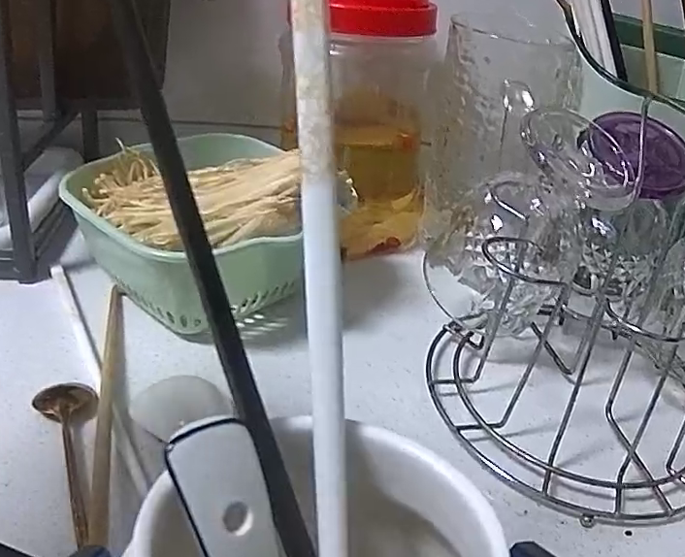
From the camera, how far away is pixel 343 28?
405 millimetres

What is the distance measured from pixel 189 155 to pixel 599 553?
0.333 metres

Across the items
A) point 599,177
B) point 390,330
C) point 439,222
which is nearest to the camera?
point 599,177

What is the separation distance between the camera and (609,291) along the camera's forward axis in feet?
1.138

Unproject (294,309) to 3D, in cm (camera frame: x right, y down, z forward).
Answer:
(-2.7, 1.7, 40.8)

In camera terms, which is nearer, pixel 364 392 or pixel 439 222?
pixel 364 392

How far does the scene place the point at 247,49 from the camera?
20.00 inches

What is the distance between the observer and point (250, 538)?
12.0cm

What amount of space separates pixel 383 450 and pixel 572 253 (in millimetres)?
231

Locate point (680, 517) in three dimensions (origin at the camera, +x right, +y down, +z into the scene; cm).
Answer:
(15.9, 10.6, 29.4)

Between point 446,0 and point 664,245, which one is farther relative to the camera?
point 446,0

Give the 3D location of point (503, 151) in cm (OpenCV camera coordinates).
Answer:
(9.3, -7.5, 40.7)

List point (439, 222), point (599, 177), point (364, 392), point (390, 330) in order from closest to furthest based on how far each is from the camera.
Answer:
point (599, 177) < point (364, 392) < point (390, 330) < point (439, 222)

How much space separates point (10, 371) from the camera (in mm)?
337

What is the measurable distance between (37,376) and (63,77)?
20.7cm

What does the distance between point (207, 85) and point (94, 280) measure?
0.189 m

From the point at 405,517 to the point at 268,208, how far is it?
8.90 inches

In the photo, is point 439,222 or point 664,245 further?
point 439,222

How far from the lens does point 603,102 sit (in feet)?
1.317

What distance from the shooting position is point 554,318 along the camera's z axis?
0.364m

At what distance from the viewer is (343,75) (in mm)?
418

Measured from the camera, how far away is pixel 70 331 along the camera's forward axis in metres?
0.370

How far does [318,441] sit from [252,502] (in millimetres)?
16
